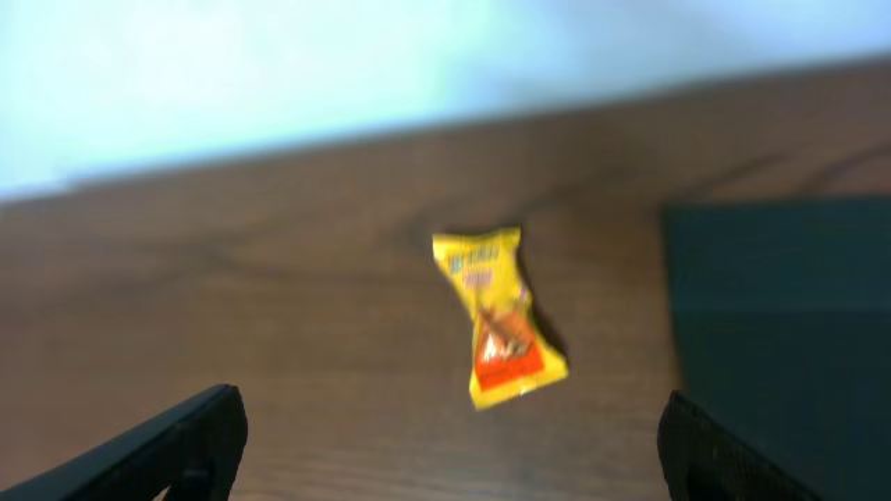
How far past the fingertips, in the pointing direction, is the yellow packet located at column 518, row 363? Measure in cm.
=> Roughly 16.3 centimetres.
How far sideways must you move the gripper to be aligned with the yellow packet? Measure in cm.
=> Right by 4.6 centimetres.
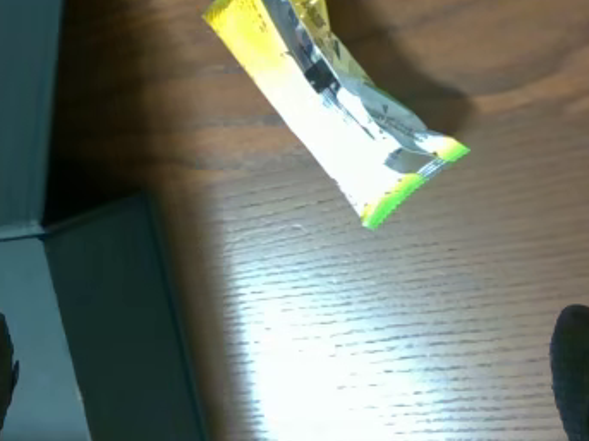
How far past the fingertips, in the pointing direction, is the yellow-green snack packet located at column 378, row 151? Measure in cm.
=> Roughly 12.1 centimetres.
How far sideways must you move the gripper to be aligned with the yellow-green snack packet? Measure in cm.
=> Right by 3.9 centimetres.
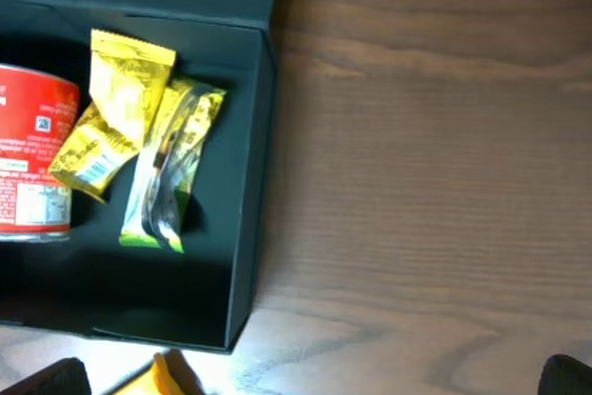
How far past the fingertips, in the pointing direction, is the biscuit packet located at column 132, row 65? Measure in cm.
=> Roughly 22.6 centimetres.
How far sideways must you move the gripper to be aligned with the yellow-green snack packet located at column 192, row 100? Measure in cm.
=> Left by 7.5 centimetres.
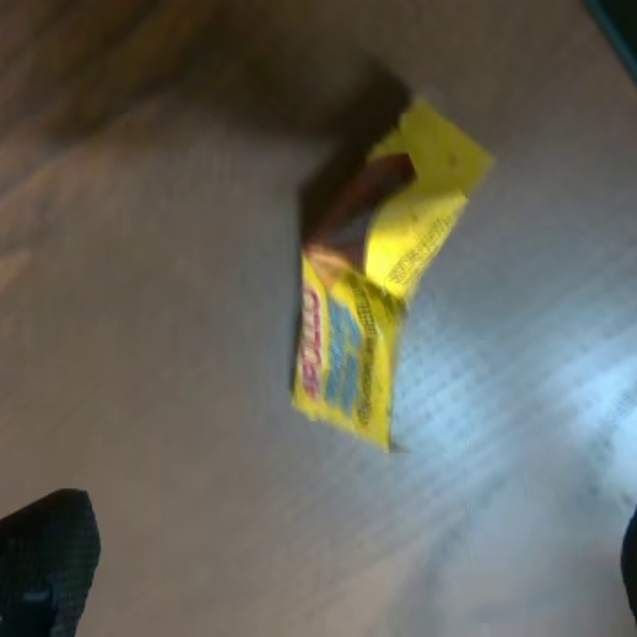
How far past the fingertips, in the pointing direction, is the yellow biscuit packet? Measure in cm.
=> Roughly 8.0 centimetres.
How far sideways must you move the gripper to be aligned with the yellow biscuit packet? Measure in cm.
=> Right by 0.4 centimetres.
